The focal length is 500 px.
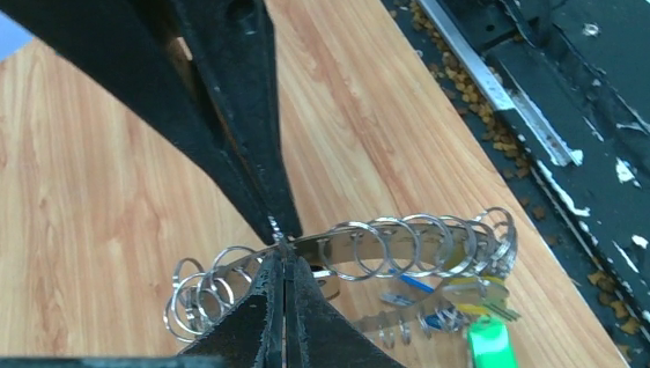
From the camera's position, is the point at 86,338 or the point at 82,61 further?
the point at 86,338

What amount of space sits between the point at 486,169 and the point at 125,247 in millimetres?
292

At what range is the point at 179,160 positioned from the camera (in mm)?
434

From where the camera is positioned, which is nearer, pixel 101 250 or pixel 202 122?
pixel 202 122

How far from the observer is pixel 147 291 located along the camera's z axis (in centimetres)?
38.4

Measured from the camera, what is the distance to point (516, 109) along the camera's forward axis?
0.353 m

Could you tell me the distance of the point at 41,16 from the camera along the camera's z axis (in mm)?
92

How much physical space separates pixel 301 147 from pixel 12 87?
413 mm

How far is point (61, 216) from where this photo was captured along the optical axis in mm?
454

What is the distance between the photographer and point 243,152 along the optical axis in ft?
0.452

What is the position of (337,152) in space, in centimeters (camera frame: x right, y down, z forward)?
(0.8, -2.4, 38.3)

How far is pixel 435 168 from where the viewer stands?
35.0 centimetres

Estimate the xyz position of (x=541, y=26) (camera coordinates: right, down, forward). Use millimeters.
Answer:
(149, -108, 360)

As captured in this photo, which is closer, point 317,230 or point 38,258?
point 317,230

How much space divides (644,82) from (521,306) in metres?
0.161

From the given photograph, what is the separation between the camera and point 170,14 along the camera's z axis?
0.115m

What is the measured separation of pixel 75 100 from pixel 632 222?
1.688ft

